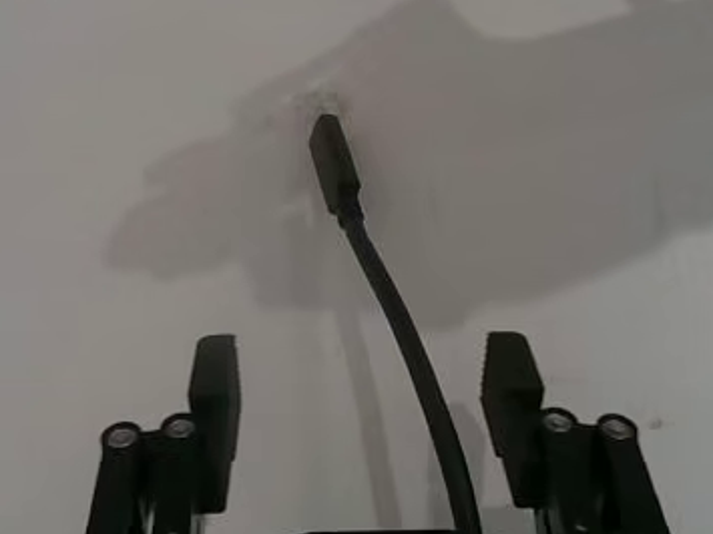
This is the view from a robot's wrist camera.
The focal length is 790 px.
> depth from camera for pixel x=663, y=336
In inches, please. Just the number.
7.1
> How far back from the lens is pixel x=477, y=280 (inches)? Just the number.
7.5
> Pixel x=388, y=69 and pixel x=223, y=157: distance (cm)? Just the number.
5.3
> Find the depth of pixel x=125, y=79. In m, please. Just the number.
0.231
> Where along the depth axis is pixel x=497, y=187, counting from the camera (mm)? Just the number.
202
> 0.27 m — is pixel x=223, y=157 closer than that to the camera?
Yes.
